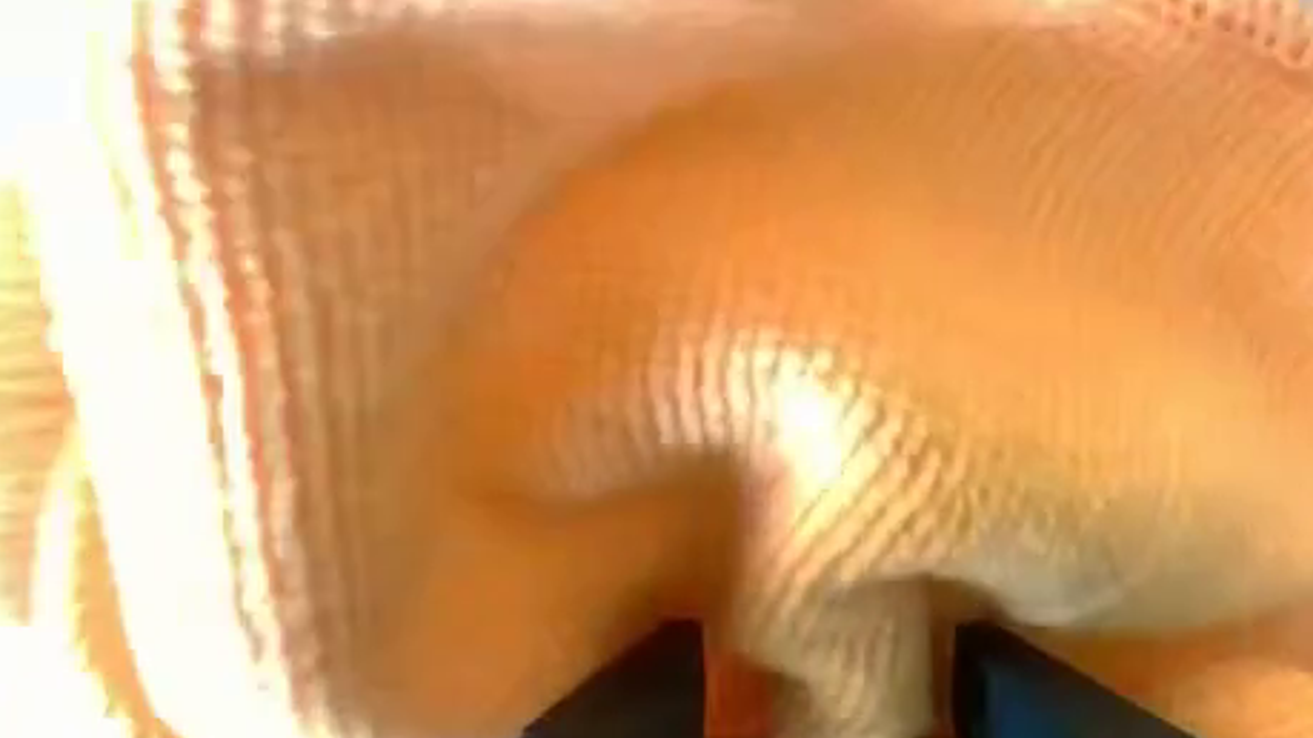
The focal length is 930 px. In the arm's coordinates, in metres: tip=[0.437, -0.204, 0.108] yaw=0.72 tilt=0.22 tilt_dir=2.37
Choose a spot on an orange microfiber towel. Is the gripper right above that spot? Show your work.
Orange microfiber towel: at (842, 316)
Going straight down, the gripper lands at: (842, 670)
Offset right in the picture ≈ -0.002 m
Offset up in the picture ≈ 0.039 m
Picture right, in the arm's axes = (cos(yaw), sin(yaw)) = (cos(0.72), sin(0.72)) = (0.752, 0.659)
Picture up, in the arm's axes = (-sin(yaw), cos(yaw)) = (-0.659, 0.752)
Move = offset right * picture right + offset up * picture up = -0.002 * (0.752, 0.659) + 0.039 * (-0.659, 0.752) = (-0.027, 0.028) m
Goal = tip + move = (0.437, -0.204) + (-0.027, 0.028) = (0.410, -0.176) m
Distance to move = sqrt((-0.027)^2 + 0.028^2) = 0.039 m
Lined up (within 0.02 m)? 0.039 >= 0.02, so no
